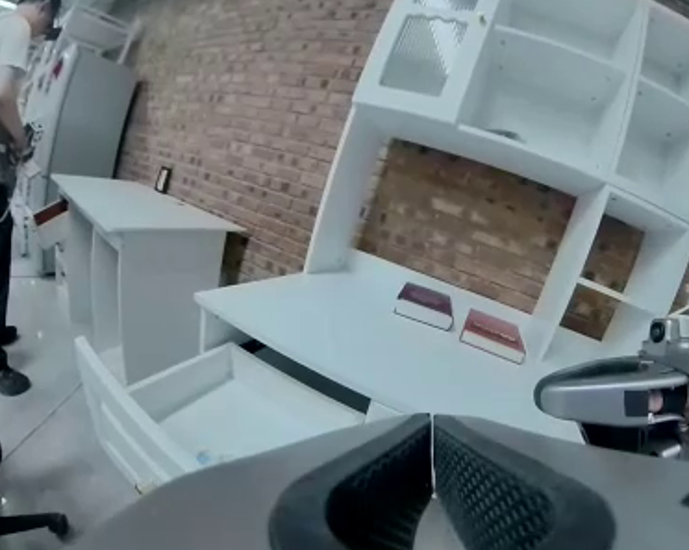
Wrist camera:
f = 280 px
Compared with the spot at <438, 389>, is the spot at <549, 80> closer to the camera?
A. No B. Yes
A. No
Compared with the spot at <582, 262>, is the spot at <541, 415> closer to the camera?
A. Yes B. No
A. Yes
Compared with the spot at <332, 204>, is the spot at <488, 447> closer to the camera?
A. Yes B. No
A. Yes
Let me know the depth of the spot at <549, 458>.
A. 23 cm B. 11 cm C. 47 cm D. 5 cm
D. 5 cm
